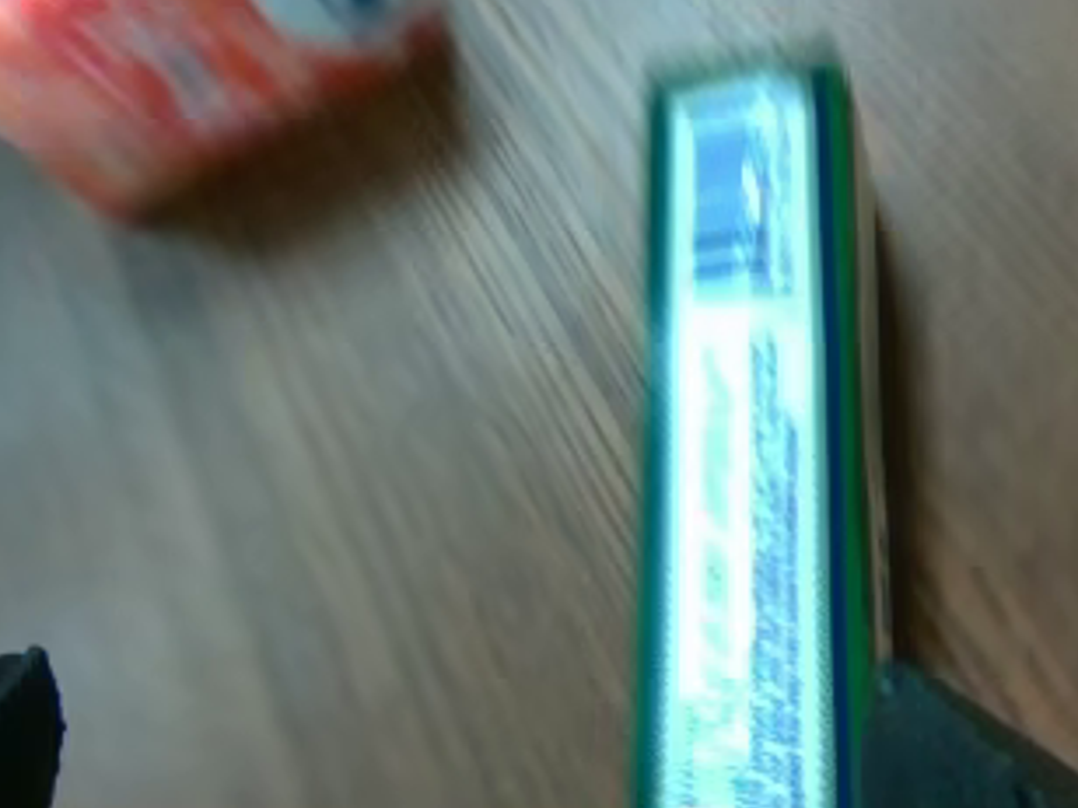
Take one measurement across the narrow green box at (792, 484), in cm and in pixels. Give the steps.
Actual size ≈ 2.4 cm
Endpoints: (645, 479), (876, 488)
Size in the image = √((876 − 645)² + (488 − 479)²) = 231 px
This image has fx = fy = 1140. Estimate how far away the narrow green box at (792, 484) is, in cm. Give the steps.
Depth = focal length × actual size ÷ size in the image = 1140 × 2.4 ÷ 231 = 11.8 cm
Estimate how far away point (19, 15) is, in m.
0.166
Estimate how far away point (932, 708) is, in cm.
8.3
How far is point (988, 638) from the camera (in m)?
0.137
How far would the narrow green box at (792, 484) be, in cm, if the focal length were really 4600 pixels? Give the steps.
Depth = focal length × actual size ÷ size in the image = 4600 × 2.4 ÷ 231 = 47.8 cm
